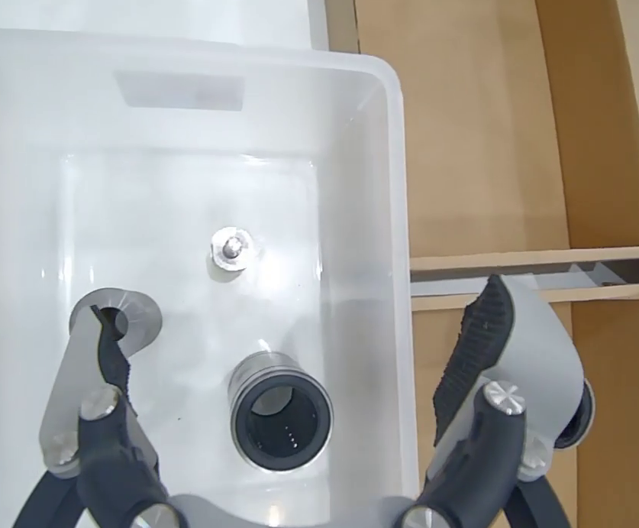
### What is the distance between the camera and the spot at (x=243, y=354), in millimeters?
The depth is 242 millimeters.

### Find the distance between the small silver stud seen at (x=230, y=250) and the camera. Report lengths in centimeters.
20.1 centimeters, roughly.

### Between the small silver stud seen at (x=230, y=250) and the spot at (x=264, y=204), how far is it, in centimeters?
It comes to 6.4 centimeters.

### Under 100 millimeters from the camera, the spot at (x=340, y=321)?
no

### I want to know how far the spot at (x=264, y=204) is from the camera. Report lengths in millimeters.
Roughly 254 millimeters.

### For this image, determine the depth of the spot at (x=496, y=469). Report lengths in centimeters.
Depth: 6.8 centimeters.

